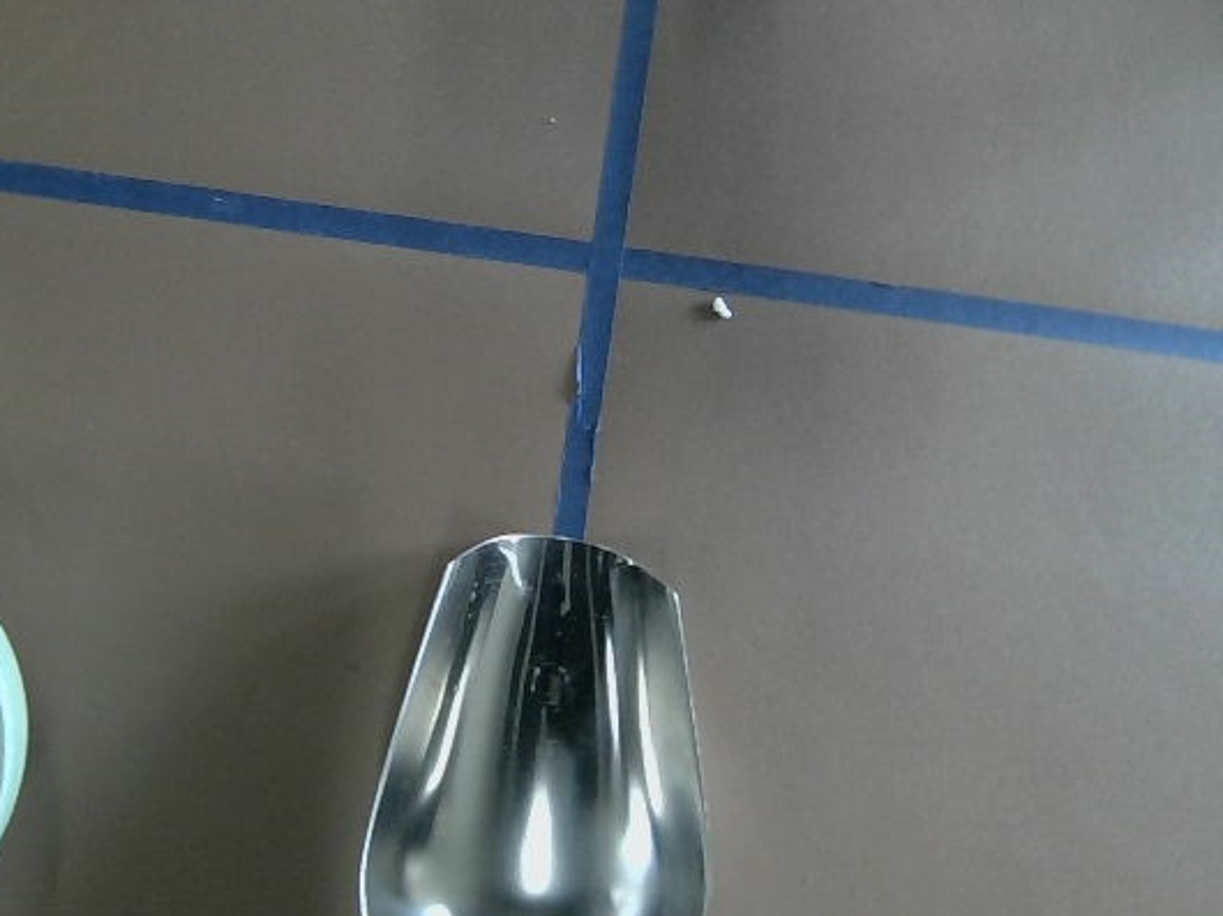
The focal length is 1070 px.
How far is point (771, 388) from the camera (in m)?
0.338
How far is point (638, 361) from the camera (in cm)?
33.7
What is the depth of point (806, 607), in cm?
33.9
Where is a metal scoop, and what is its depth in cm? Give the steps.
Position in the image: (534, 861)
Edges: (372, 814), (702, 814)
Span in the image = 702 - 372 = 330 px
Real span ~ 9.7 cm
Depth = focal length * real span / span in the image = 1070 * 9.7 / 330 = 31.5 cm
